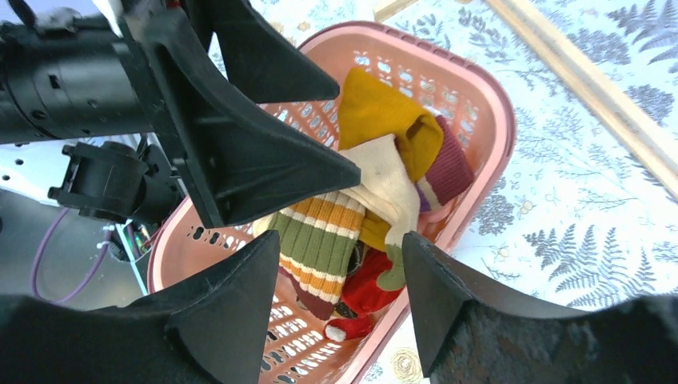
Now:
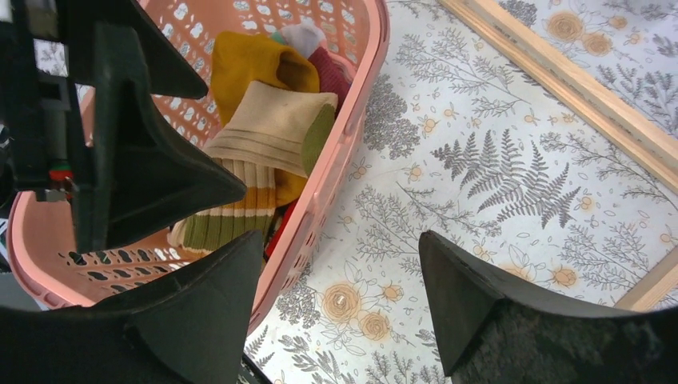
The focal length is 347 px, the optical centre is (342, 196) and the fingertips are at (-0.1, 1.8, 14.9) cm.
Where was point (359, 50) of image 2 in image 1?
[474, 141]
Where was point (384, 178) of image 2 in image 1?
[470, 251]
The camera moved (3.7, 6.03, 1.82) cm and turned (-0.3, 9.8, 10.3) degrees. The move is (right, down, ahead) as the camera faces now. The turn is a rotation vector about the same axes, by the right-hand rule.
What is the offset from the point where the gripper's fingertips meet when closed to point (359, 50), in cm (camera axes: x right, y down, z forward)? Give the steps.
Same point in image 1: (474, 141)
Lens distortion: small
Without the rotation = (474, 141) rotated by (0.3, -9.8, -10.3) degrees = (399, 125)
Disparity in y = 125 - 50 = 75 px
Pixels from centre = 125 - 196 = -71 px
Depth = (focal length × move down - pixels from centre × move ahead) / disparity = (347 × 6.03 - (-71) × 1.82) / 75 = (2092.41 - (-129.22)) / 75 = 2221.63 / 75 = 29.6 cm
Right of the camera = (x - centre x) × depth / focal length = (359 - 342) × 29.6 / 347 = 1.5 cm
Down from the camera = (y - centre y) × depth / focal length = (50 - 196) × 29.6 / 347 = -12.5 cm
From the fingertips = (right, down, depth) - fingertips = (1.5, -12.5, 29.6) - (-0.1, 1.8, 14.9) = (1.6, -14.3, 14.7) cm
Would the fingertips close on that exact spot? no
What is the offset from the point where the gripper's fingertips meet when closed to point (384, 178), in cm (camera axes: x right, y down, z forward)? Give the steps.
Same point in image 1: (470, 251)
Lens distortion: small
Without the rotation = (470, 251) rotated by (0.3, -9.8, -10.3) degrees = (413, 229)
Disparity in y = 229 - 178 = 51 px
Pixels from centre = 229 - 196 = 33 px
Depth = (focal length × move down - pixels from centre × move ahead) / disparity = (347 × 6.03 - 33 × 1.82) / 51 = (2092.41 - 60.06) / 51 = 2032.35 / 51 = 39.9 cm
Right of the camera = (x - centre x) × depth / focal length = (384 - 342) × 39.9 / 347 = 4.8 cm
Down from the camera = (y - centre y) × depth / focal length = (178 - 196) × 39.9 / 347 = -2.1 cm
From the fingertips = (right, down, depth) - fingertips = (4.8, -2.1, 39.9) - (-0.1, 1.8, 14.9) = (4.9, -3.9, 25.0) cm
Would the fingertips close on that exact spot? no
